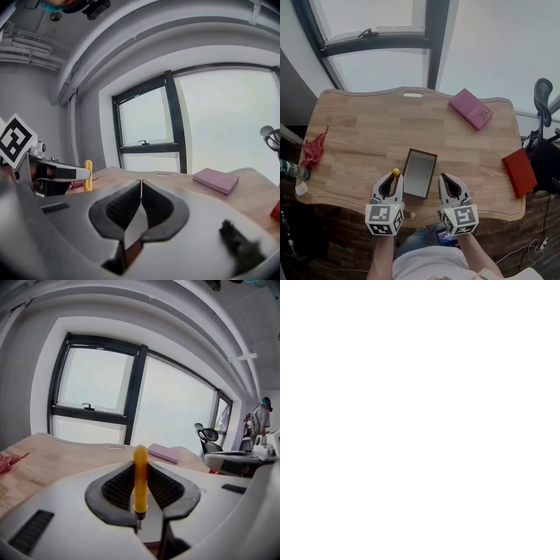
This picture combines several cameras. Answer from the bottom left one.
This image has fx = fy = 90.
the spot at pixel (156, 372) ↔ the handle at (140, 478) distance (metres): 1.173
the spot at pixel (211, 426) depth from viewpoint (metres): 1.472
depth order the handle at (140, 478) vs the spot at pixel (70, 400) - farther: spot at pixel (70, 400)
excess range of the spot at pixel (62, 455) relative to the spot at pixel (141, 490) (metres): 0.269
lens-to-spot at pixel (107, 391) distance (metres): 0.899
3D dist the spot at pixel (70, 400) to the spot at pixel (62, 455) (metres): 0.692
